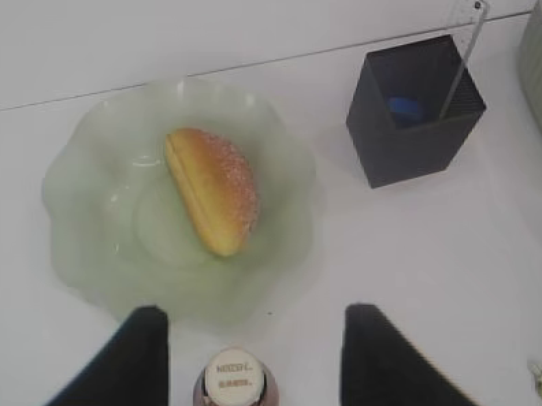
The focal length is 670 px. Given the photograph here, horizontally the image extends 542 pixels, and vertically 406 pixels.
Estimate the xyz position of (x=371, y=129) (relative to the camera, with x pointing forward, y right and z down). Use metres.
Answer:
(0.547, 0.081, -0.060)

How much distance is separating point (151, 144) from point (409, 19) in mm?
288

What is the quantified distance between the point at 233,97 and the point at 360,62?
0.475 feet

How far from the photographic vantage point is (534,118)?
2.057ft

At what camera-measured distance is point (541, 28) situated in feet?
1.871

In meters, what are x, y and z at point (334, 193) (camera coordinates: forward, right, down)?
(0.590, 0.056, -0.008)

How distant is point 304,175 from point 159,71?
190 mm

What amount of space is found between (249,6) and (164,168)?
0.201 meters

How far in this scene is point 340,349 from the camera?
53.8 cm

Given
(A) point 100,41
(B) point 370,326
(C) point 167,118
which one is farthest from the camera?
(A) point 100,41

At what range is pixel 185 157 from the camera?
0.532m

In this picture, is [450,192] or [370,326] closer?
[370,326]

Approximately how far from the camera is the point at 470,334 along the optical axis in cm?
54.7

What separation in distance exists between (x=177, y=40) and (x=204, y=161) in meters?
0.180

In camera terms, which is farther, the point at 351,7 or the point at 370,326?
the point at 351,7

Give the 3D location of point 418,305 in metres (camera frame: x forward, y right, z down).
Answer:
(0.554, 0.119, 0.083)

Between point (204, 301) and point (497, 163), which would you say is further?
point (497, 163)

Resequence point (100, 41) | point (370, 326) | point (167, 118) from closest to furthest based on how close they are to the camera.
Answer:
point (370, 326), point (167, 118), point (100, 41)

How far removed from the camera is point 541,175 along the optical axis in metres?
0.604

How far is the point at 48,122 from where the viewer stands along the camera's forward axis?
2.000 ft

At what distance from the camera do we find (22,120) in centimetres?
60.9

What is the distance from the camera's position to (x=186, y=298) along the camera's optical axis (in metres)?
0.529

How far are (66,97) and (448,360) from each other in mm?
405
